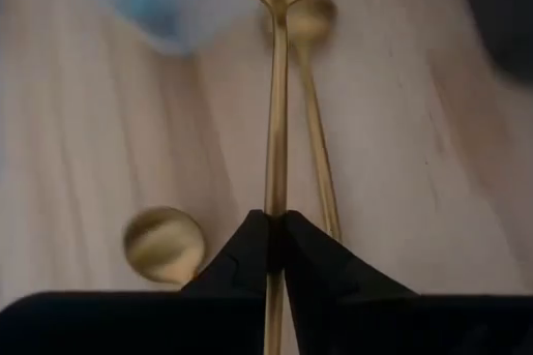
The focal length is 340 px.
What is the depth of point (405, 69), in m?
0.159
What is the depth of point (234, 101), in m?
0.174
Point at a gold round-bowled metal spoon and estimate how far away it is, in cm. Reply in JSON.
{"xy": [163, 239], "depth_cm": 16.1}
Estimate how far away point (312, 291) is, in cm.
7.3
